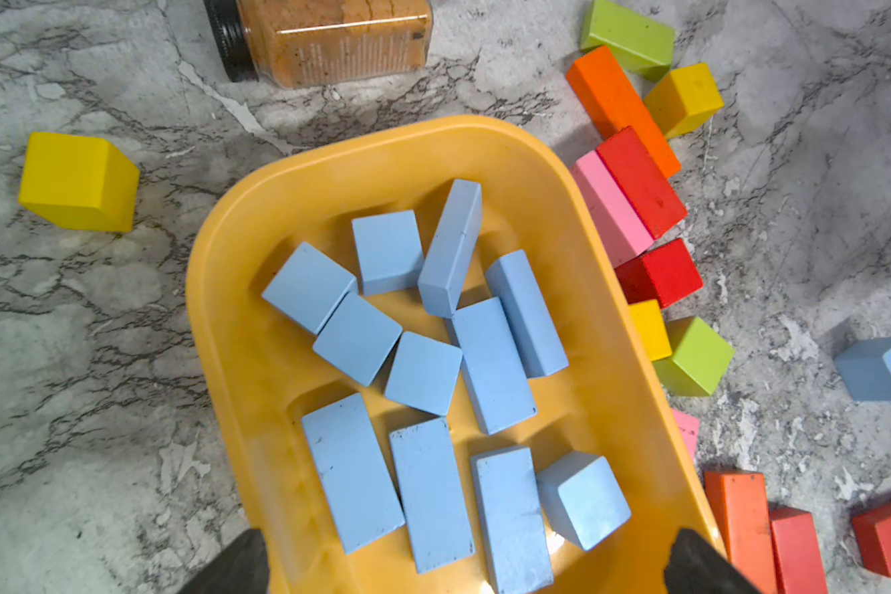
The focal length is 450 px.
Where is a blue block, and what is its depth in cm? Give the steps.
Position in the image: (346, 454)
Edges: (322, 484), (384, 462)
Size in pixels = √((384 − 322)² + (484 − 462)²) = 66 px
Physical size ≈ 2.8 cm
Depth = focal length × physical size ÷ size in pixels = 450 × 2.8 ÷ 66 = 19.1 cm
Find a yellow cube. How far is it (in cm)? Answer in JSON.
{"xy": [79, 186], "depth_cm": 18.5}
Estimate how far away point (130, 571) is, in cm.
19.0
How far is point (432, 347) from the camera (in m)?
0.203
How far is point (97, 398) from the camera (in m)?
0.198
